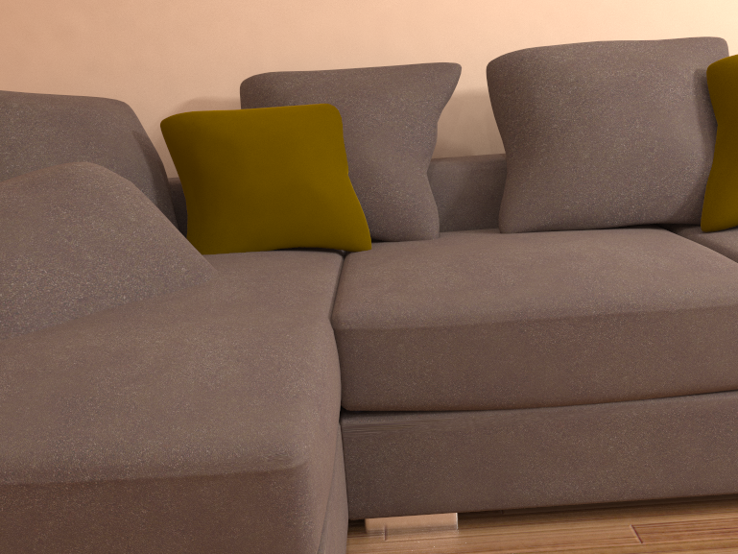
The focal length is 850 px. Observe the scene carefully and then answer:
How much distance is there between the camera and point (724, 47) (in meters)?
2.71

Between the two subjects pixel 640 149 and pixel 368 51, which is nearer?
pixel 640 149

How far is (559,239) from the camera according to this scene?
2.35 m

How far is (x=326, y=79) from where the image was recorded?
2.82 meters

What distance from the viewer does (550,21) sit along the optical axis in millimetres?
3107

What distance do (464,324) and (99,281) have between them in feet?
2.69

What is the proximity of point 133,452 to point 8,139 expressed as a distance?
143cm

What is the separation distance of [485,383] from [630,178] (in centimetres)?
95

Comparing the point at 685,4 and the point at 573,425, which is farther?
the point at 685,4

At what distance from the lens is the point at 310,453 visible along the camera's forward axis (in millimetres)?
1294

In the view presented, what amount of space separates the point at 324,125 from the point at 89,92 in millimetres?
1073

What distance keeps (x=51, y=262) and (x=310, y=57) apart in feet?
5.16

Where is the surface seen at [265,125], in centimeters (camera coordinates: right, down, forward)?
(-31, -46, 259)

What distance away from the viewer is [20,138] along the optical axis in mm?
2396

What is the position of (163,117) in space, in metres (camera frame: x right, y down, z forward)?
(-0.77, -0.60, 3.21)

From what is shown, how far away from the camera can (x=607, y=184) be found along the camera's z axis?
2497 mm

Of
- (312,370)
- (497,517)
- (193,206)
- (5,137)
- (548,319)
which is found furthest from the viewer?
(193,206)

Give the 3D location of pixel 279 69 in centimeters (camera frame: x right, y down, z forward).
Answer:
(-33, -77, 316)

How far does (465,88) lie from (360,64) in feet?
1.32

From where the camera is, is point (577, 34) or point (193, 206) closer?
point (193, 206)

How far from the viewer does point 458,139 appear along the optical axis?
3.21 metres

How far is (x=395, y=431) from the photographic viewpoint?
75.8 inches

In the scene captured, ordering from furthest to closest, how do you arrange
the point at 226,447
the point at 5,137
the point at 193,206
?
the point at 193,206, the point at 5,137, the point at 226,447
